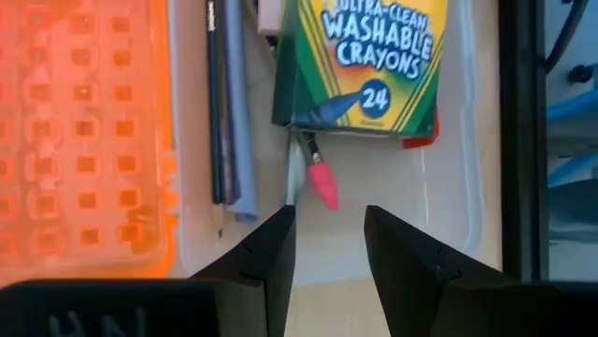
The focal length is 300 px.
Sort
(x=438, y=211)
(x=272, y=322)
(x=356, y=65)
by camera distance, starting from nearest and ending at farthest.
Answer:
(x=272, y=322) → (x=356, y=65) → (x=438, y=211)

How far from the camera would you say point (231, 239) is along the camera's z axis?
6.18 inches

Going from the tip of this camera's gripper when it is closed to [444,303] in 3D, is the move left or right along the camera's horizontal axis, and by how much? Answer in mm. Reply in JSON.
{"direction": "right", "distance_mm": 17}

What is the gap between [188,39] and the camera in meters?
0.156

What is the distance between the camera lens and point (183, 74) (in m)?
0.156

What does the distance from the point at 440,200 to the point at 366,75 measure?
0.093 meters

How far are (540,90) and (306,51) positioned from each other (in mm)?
162

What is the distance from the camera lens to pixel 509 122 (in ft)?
0.617

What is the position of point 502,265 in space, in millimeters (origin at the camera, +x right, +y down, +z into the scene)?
(123, 57, 184)

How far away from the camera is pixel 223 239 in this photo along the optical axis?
157 mm

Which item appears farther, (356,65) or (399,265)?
(356,65)

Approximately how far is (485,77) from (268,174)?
0.148 metres

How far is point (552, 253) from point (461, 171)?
0.253ft

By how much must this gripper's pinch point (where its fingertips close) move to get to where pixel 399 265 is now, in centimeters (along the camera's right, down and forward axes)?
(1.4, 0.4, -3.4)

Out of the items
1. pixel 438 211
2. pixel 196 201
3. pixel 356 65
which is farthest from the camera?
pixel 438 211

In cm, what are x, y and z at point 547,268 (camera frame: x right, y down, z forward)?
(15.0, 5.9, 18.3)

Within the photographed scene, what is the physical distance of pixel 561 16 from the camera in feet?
0.583

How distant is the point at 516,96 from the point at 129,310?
0.226 metres

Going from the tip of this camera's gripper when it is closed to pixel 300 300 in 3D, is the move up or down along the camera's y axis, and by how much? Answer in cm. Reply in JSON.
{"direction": "down", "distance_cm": 5.0}

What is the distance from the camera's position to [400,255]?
7.4 centimetres

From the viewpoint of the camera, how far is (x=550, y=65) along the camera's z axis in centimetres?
18.6

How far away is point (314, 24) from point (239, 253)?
9.9 centimetres

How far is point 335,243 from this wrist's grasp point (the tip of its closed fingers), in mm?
61

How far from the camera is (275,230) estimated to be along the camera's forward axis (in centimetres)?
8.5

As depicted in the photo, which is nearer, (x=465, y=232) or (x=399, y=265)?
(x=399, y=265)

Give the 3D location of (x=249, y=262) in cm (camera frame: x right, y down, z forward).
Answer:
(-1.2, 2.0, 6.7)

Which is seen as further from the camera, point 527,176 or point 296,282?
point 527,176
